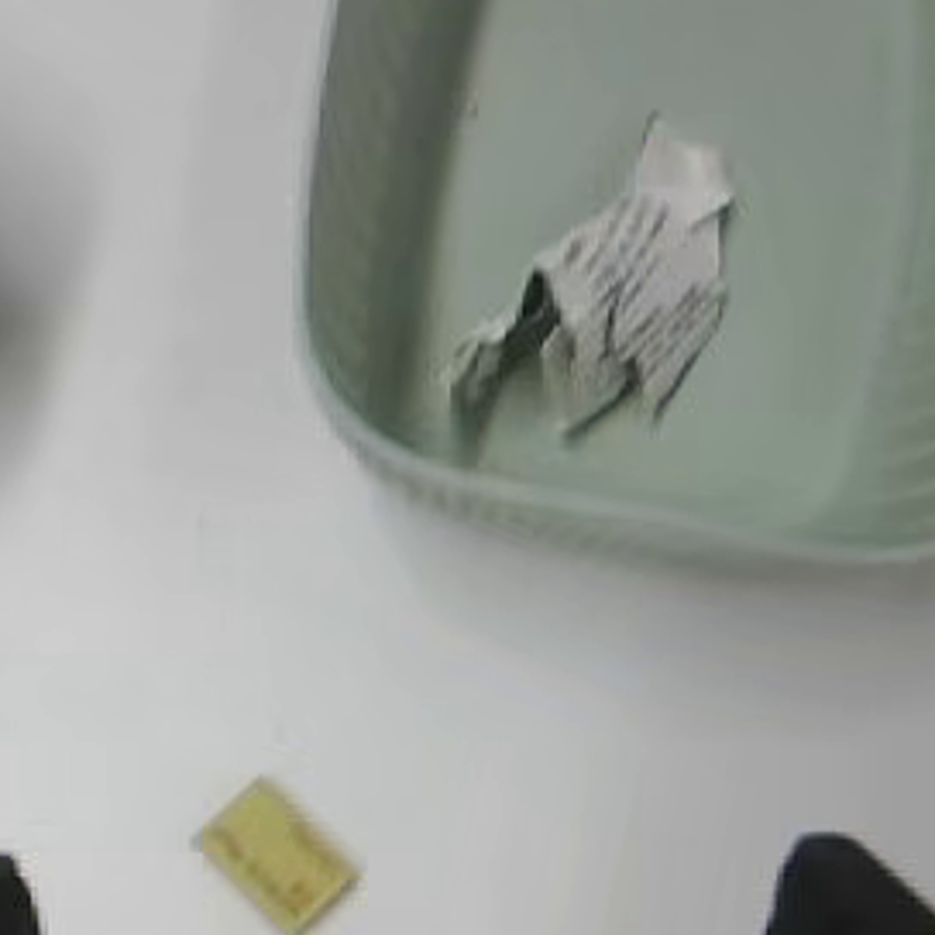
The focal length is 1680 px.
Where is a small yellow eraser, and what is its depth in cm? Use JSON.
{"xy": [280, 861], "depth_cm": 37.4}
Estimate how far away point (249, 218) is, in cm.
40.1
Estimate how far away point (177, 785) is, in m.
0.385
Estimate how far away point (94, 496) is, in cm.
39.2
